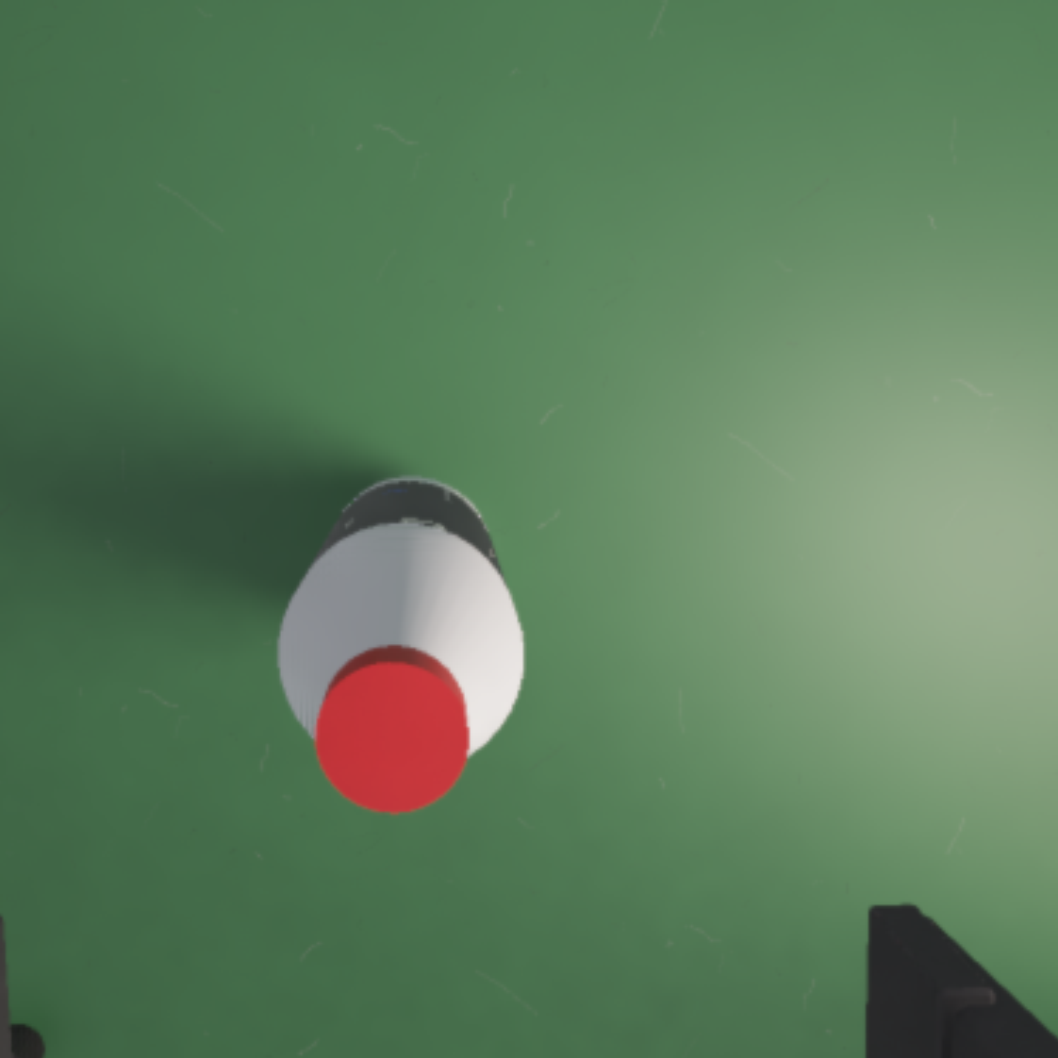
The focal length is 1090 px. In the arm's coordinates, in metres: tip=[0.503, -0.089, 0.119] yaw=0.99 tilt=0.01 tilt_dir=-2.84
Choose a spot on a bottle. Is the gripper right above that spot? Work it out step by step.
Bottle: pixel (403, 603)
Where the gripper would land: (432, 734)
Gap right in the picture ~ -0.006 m
Gap up in the picture ~ 0.018 m
Picture right, in the arm's axes = (cos(yaw), sin(yaw)) = (cos(0.99), sin(0.99)) = (0.549, 0.836)
Picture up, in the arm's axes = (-sin(yaw), cos(yaw)) = (-0.836, 0.549)
Move = gap right * picture right + gap up * picture up = -0.006 * (0.549, 0.836) + 0.018 * (-0.836, 0.549) = (-0.018, 0.005) m
Goal = tip + move = (0.503, -0.089) + (-0.018, 0.005) = (0.485, -0.084) m
Length of the move = sqrt((-0.018)**2 + 0.005**2) = 0.019 m
Lined up (within 0.02 m)? 0.019 < 0.02, so yes
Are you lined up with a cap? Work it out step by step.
Cap: pixel (24, 1056)
Where the gripper would land: (432, 734)
Gap right in the picture ~ -0.158 m
Gap up in the picture ~ -0.187 m
Picture right, in the arm's axes = (cos(yaw), sin(yaw)) = (cos(0.99), sin(0.99)) = (0.549, 0.836)
Picture up, in the arm's axes = (-sin(yaw), cos(yaw)) = (-0.836, 0.549)
Move = gap right * picture right + gap up * picture up = -0.158 * (0.549, 0.836) + (-0.187) * (-0.836, 0.549) = (0.070, -0.235) m
Goal = tip + move = (0.503, -0.089) + (0.070, -0.235) = (0.573, -0.324) m
Length of the move = sqrt(0.070**2 + (-0.235)**2) = 0.245 m
Lined up (within 0.02 m)? 0.245 >= 0.02, so no
